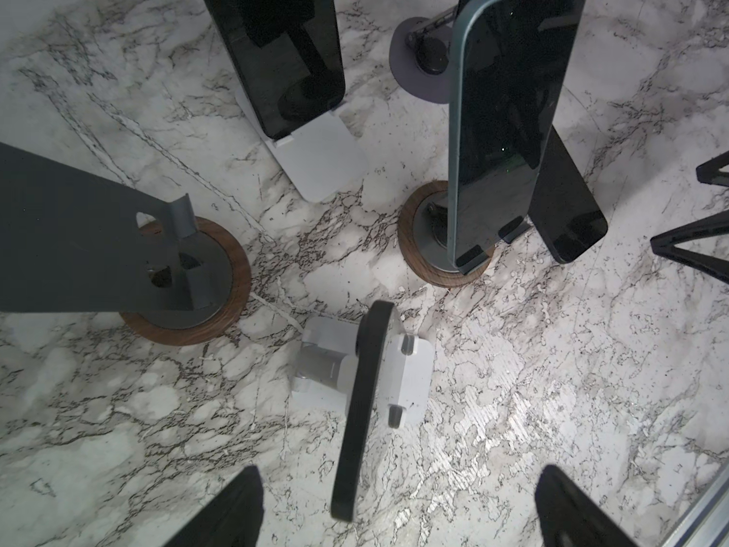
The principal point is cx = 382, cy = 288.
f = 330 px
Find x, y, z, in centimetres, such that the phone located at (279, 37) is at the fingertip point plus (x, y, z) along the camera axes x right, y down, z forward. (-7.1, -19.8, 10.1)
